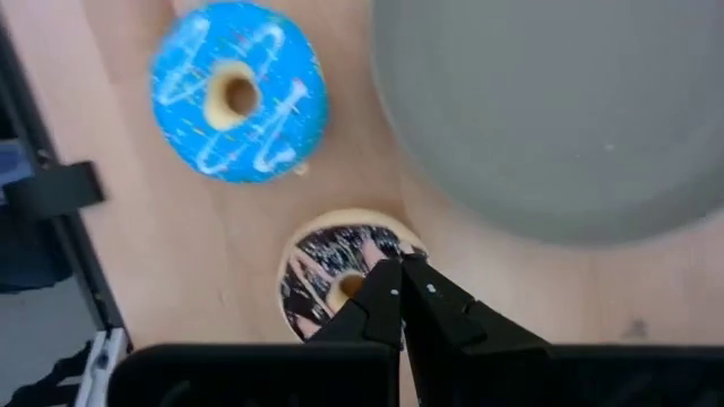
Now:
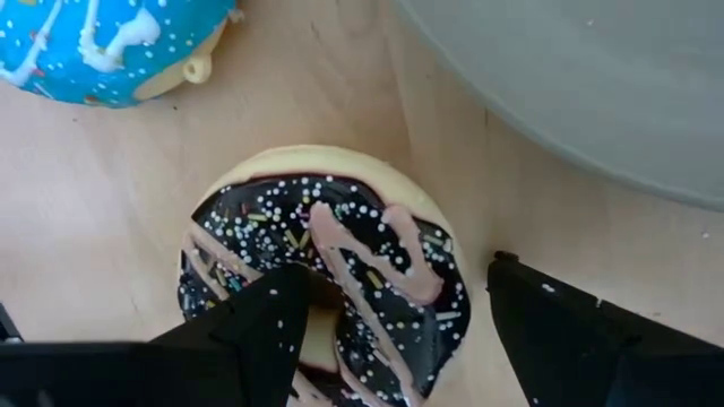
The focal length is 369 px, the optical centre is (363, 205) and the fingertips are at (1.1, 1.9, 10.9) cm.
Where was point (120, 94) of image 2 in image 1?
[262, 180]
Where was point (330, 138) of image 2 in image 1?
[364, 204]
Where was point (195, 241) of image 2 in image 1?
[298, 258]
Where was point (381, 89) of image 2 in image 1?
[390, 181]
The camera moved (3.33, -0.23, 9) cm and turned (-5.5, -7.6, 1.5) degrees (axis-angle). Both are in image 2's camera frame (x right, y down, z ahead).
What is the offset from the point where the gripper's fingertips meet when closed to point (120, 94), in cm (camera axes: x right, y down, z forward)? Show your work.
Match in image 1: (262, 180)
Lens distortion: small
With the camera's turn undone = (262, 180) rotated by (5.5, 7.6, -1.5) degrees = (311, 147)
Parallax in x = 311 - 120 = 191 px
Pixels from centre = 311 - 363 = -52 px
Depth = (focal length * move right - pixels from centre * move ahead) / parallax = (369 * 3.33 - (-52) * 9) / 191 = (1228.77 - (-468)) / 191 = 1696.77 / 191 = 8.9 cm
Right of the camera = (x - centre x) * depth / focal length = (120 - 363) * 8.9 / 369 = -5.9 cm
Down from the camera = (y - centre y) * depth / focal length = (94 - 205) * 8.9 / 369 = -2.7 cm
Offset = (right, down, depth) - fingertips = (-5.9, -2.7, 8.9) - (1.1, 1.9, 10.9) = (-7.0, -4.6, -2.0) cm
Would the fingertips close on that exact spot? no
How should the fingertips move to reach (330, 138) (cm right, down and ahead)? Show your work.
Match in image 1: (364, 204)
Lens distortion: small
With the camera's turn undone = (364, 204) rotated by (5.5, 7.6, -1.5) degrees = (413, 168)
Parallax in x = 413 - 330 = 83 px
Pixels from centre = 413 - 363 = 50 px
Depth = (focal length * move right - pixels from centre * move ahead) / parallax = (369 * 3.33 - 50 * 9) / 83 = (1228.77 - 450) / 83 = 778.77 / 83 = 9.4 cm
Right of the camera = (x - centre x) * depth / focal length = (330 - 363) * 9.4 / 369 = -0.8 cm
Down from the camera = (y - centre y) * depth / focal length = (138 - 205) * 9.4 / 369 = -1.7 cm
Offset = (right, down, depth) - fingertips = (-0.8, -1.7, 9.4) - (1.1, 1.9, 10.9) = (-1.9, -3.6, -1.5) cm
Would the fingertips close on that exact spot? no
